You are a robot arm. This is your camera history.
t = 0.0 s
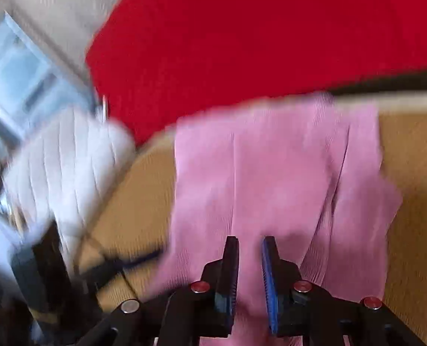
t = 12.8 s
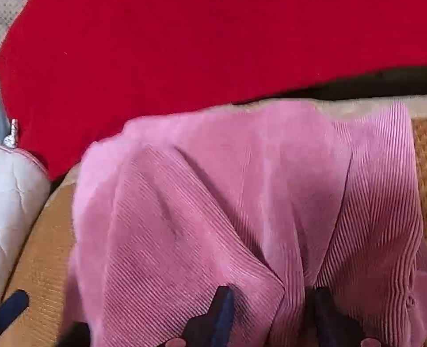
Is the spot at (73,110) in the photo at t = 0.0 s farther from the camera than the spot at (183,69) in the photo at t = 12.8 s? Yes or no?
Yes.
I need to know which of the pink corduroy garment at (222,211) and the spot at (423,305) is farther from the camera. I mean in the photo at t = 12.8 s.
The pink corduroy garment at (222,211).
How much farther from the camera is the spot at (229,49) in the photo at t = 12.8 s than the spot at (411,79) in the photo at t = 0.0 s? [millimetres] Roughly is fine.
164 mm.
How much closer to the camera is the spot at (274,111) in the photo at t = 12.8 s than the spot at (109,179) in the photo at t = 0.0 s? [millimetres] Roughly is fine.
448 mm.
